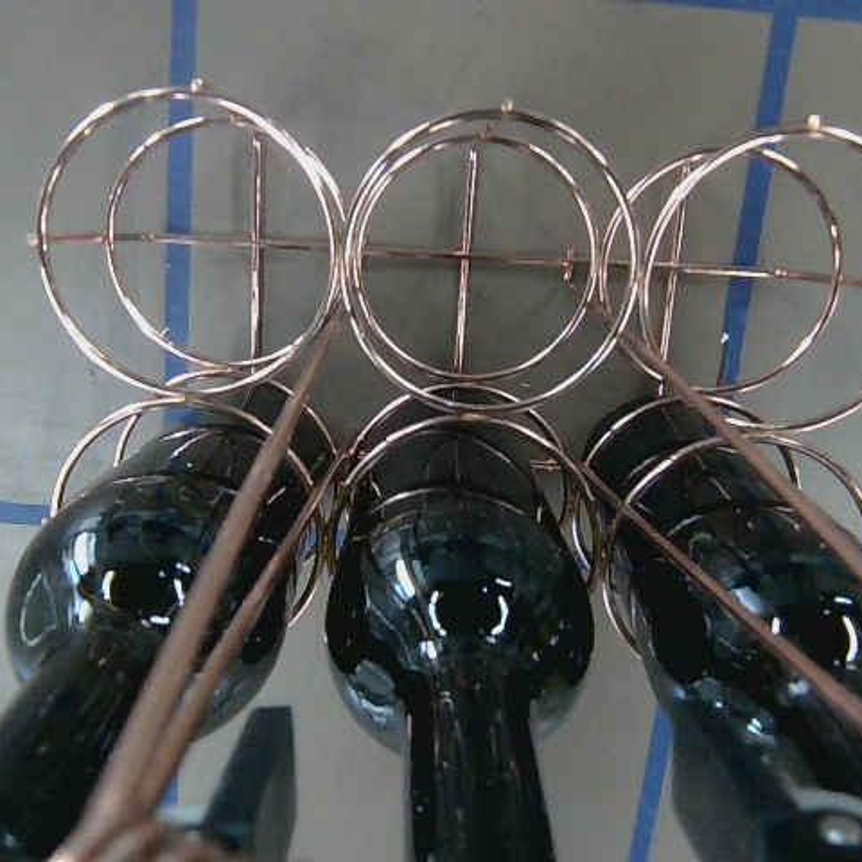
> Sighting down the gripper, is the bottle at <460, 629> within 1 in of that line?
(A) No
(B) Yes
B
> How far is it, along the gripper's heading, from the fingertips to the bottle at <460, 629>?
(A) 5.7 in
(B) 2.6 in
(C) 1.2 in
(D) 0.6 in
C
